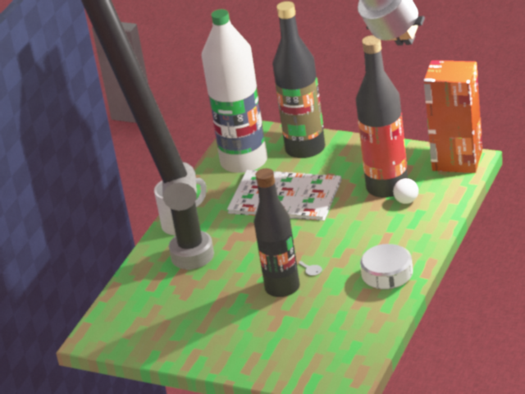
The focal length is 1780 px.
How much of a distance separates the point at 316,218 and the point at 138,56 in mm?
1841

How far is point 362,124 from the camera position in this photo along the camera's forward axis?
3.077 meters

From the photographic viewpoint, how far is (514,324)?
13.425ft

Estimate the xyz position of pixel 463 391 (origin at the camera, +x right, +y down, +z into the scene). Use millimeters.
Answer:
(444, 429, 3931)

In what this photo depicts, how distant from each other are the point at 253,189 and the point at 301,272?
25.7cm

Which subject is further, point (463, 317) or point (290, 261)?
point (463, 317)

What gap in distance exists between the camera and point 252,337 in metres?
2.886

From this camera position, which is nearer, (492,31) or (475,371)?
(475,371)

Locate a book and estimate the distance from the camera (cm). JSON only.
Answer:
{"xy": [292, 193], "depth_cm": 318.1}

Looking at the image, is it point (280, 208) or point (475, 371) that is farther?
point (475, 371)

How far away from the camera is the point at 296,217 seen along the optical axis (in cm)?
313.3

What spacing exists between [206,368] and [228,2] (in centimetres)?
278.7

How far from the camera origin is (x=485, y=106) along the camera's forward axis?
4.837 metres

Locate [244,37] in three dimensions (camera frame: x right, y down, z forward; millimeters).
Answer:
(-55, -474, 5302)

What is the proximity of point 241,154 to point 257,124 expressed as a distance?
63 millimetres

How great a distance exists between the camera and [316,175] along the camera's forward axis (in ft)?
10.552

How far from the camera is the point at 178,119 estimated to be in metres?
4.983

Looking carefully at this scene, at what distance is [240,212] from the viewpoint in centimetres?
316.3
